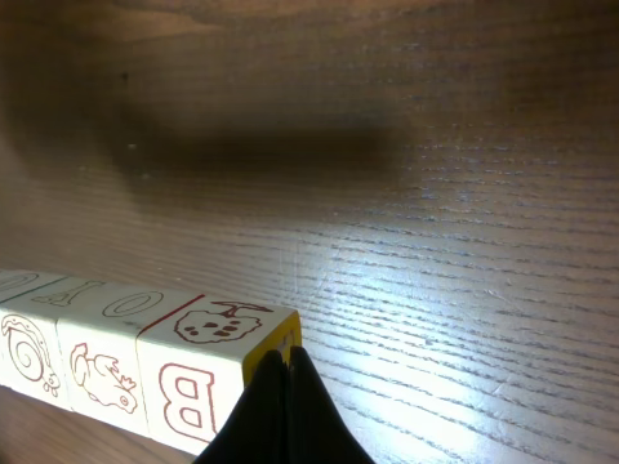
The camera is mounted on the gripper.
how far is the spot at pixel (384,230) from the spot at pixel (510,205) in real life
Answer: 1.8 inches
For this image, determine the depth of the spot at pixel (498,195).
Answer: 6.0 inches
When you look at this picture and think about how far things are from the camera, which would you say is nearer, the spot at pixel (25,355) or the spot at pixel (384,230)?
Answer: the spot at pixel (25,355)
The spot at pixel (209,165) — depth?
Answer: 7.6 inches
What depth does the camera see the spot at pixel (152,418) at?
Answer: 4.2 inches
